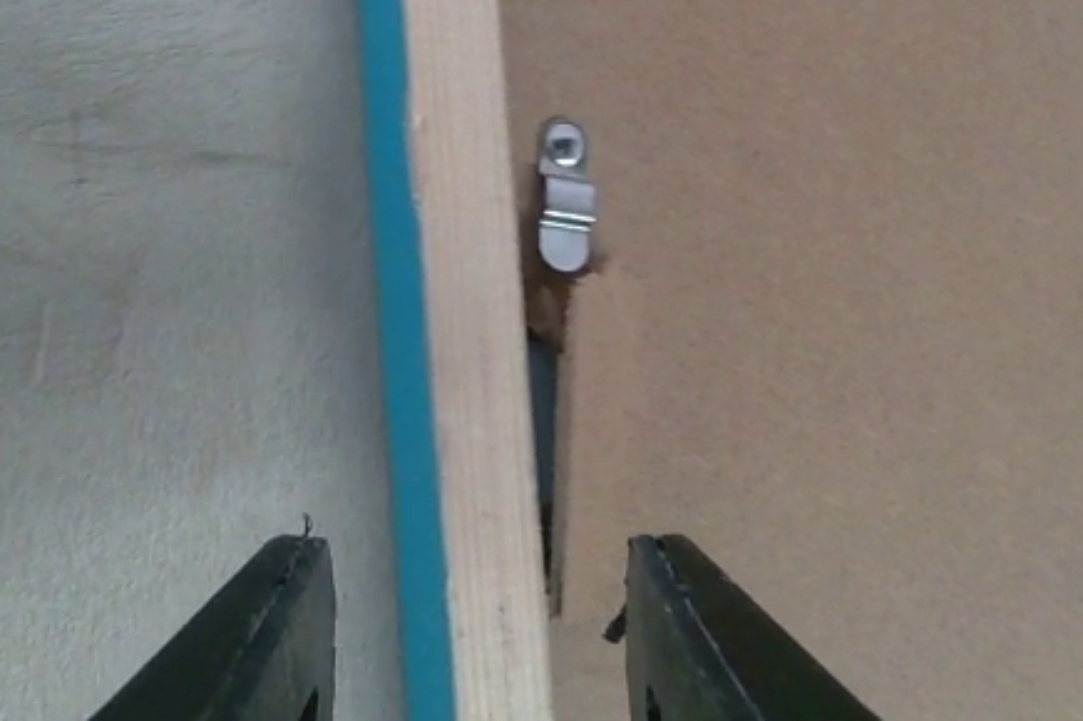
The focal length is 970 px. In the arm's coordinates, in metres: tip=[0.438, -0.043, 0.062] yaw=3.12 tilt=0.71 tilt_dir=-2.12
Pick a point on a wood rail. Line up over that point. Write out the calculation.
Wood rail: at (440, 147)
Spot straight below the gripper: (348, 533)
Gap right in the picture ≈ 0.004 m
Gap up in the picture ≈ 0.050 m
Picture right, in the arm's axes = (cos(yaw), sin(yaw)) = (cos(3.12), sin(3.12)) = (-1.000, 0.022)
Picture up, in the arm's axes = (-sin(yaw), cos(yaw)) = (-0.022, -1.000)
Move = gap right * picture right + gap up * picture up = 0.004 * (-1.000, 0.022) + 0.050 * (-0.022, -1.000) = (-0.005, -0.050) m
New position = tip + move = (0.438, -0.043) + (-0.005, -0.050) = (0.433, -0.093) m
Distance to move = sqrt((-0.005)^2 + (-0.050)^2) = 0.050 m
Lined up to begin with (within 0.02 m)? 0.050 >= 0.02, so no
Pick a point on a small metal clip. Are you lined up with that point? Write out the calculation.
Small metal clip: at (562, 205)
Spot straight below the gripper: (348, 533)
Gap right in the picture ≈ 0.034 m
Gap up in the picture ≈ 0.050 m
Picture right, in the arm's axes = (cos(yaw), sin(yaw)) = (cos(3.12), sin(3.12)) = (-1.000, 0.022)
Picture up, in the arm's axes = (-sin(yaw), cos(yaw)) = (-0.022, -1.000)
Move = gap right * picture right + gap up * picture up = 0.034 * (-1.000, 0.022) + 0.050 * (-0.022, -1.000) = (-0.035, -0.049) m
New position = tip + move = (0.438, -0.043) + (-0.035, -0.049) = (0.403, -0.092) m
Distance to move = sqrt((-0.035)^2 + (-0.049)^2) = 0.060 m
Lined up (within 0.02 m)? 0.060 >= 0.02, so no
